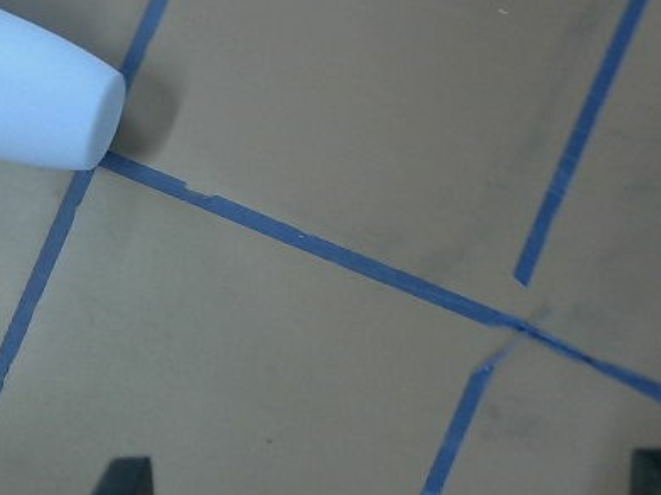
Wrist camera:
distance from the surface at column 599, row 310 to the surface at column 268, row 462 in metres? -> 0.197 m.
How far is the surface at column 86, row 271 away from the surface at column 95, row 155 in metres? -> 0.071 m.
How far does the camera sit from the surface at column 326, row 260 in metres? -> 0.428 m.
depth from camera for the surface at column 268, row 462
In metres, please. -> 0.436 m.
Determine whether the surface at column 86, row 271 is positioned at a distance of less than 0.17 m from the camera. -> Nope.
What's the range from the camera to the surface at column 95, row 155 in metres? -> 0.396 m.
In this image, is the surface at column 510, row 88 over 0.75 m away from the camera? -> Nope.
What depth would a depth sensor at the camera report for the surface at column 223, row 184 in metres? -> 0.426 m.
